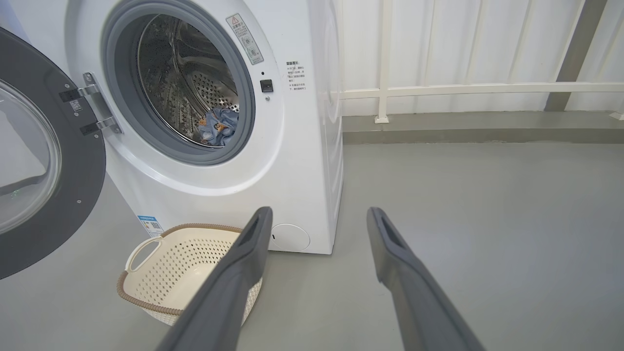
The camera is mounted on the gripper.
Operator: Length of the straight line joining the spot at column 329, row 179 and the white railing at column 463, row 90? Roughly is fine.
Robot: That's roughly 0.77 meters.
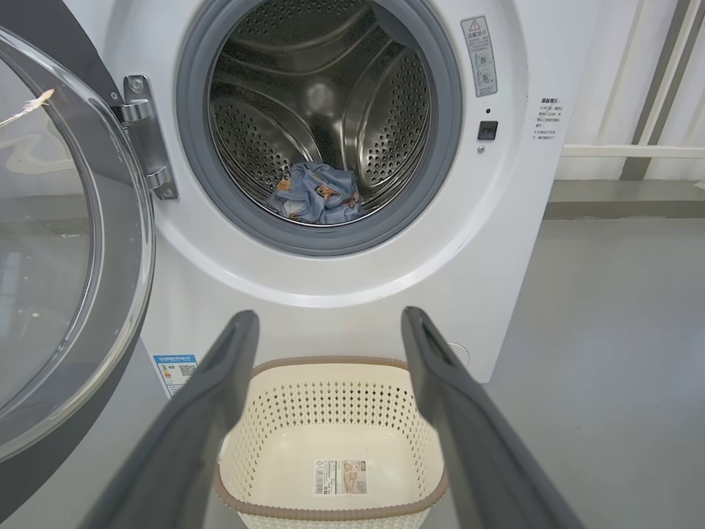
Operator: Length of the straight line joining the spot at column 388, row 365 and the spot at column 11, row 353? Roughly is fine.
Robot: That's roughly 0.42 meters.
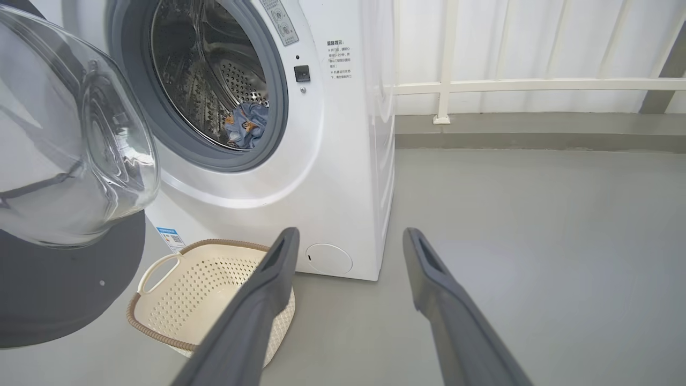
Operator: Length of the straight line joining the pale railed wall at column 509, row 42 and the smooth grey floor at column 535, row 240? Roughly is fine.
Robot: That's roughly 0.60 meters.
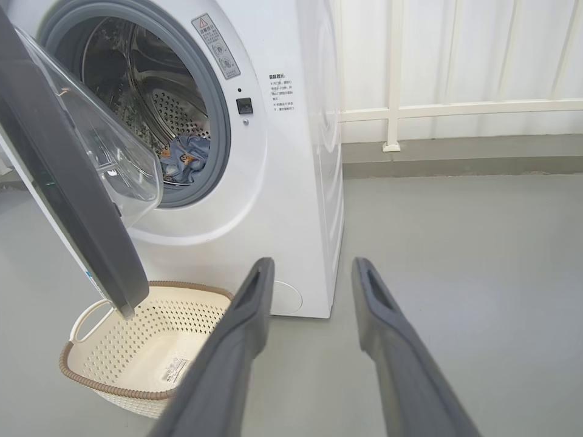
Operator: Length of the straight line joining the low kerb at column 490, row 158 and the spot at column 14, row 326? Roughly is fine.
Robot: That's roughly 1.41 meters.
